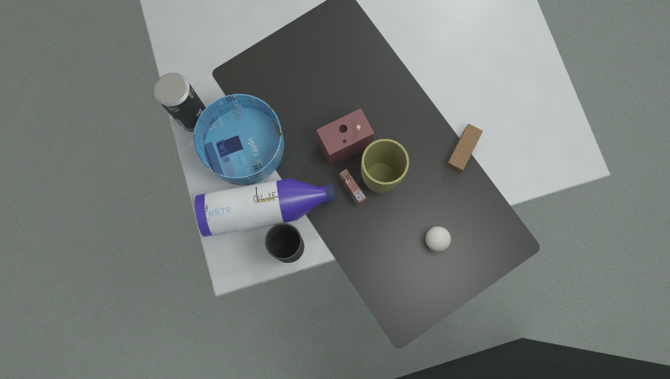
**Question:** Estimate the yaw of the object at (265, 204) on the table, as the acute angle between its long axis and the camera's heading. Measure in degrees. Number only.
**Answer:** 82

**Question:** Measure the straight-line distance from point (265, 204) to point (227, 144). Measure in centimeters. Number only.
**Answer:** 15.1

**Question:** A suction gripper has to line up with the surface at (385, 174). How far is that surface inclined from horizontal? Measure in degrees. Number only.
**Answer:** 0

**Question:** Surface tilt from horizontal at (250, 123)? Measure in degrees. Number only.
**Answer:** 0

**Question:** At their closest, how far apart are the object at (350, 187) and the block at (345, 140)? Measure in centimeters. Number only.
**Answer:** 2.3

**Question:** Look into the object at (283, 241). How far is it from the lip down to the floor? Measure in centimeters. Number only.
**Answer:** 8.0

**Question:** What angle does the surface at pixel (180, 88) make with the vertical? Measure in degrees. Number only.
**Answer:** 90

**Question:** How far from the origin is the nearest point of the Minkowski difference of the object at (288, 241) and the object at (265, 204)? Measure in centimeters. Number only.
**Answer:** 0.8

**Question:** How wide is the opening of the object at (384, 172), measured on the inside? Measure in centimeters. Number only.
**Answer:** 6.3

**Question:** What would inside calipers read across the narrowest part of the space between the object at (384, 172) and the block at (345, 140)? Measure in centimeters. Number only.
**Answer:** 2.0

